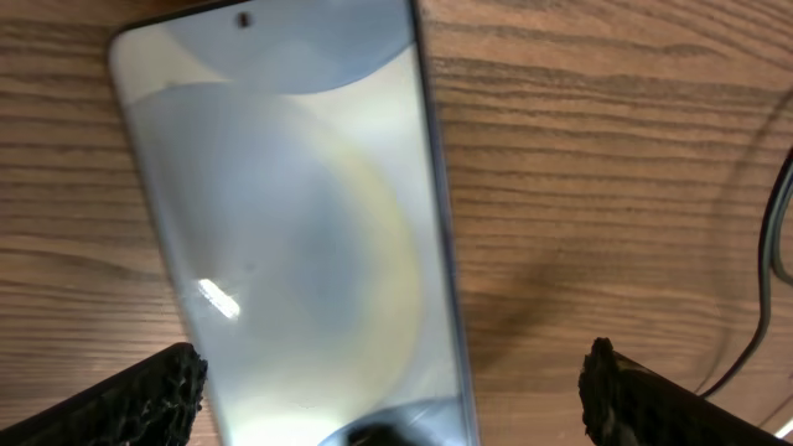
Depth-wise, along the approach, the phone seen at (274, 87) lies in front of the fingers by 65 millimeters.
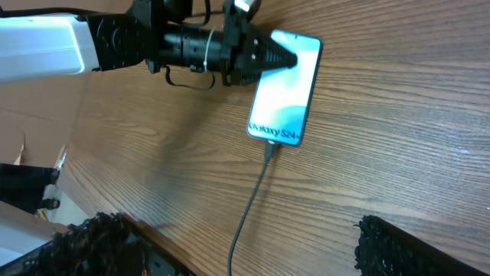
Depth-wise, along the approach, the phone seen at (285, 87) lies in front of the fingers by 280 millimeters.
